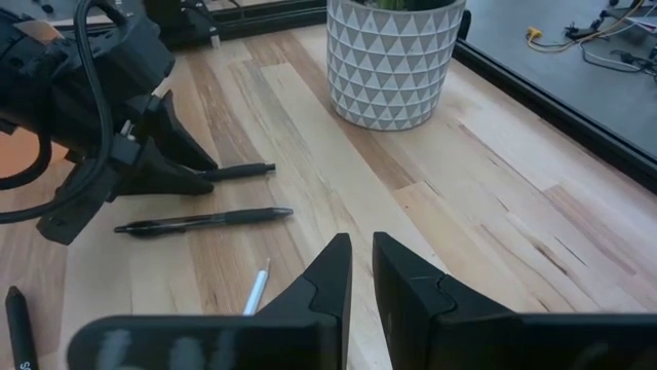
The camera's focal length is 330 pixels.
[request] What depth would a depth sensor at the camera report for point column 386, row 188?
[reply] Approximately 31.1 cm
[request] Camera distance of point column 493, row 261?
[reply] Approximately 25.9 cm
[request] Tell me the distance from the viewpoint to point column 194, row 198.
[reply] Approximately 29.9 cm
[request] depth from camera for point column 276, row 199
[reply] Approximately 29.9 cm
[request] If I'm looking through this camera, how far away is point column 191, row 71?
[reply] Approximately 45.3 cm
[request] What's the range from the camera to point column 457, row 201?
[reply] Approximately 30.0 cm
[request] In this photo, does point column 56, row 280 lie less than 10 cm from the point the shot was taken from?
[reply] No
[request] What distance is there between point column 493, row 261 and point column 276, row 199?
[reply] Approximately 18.6 cm
